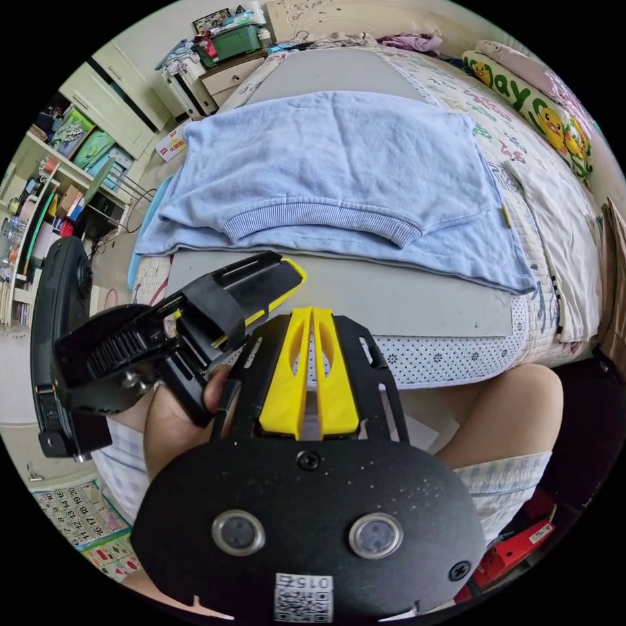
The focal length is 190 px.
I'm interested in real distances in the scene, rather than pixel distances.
The distance separating the spot at column 346, row 228 and the spot at column 380, row 277 is roughly 7.5 cm.
Between the spot at column 260, row 188 and the spot at column 456, row 255, the distance is 27.0 cm.
The segment joining the spot at column 345, row 381 and the spot at column 184, row 274 has a length of 29.5 cm.
From the viewpoint of this photo, the spot at column 380, row 277 is 21.6 cm away.
Between the spot at column 326, row 228 and the spot at column 345, row 381, the one closer to the camera is the spot at column 345, row 381.
The range from the camera to the spot at column 456, row 255 is 19.5 cm.
The spot at column 346, row 228 sits 22.1 cm from the camera.
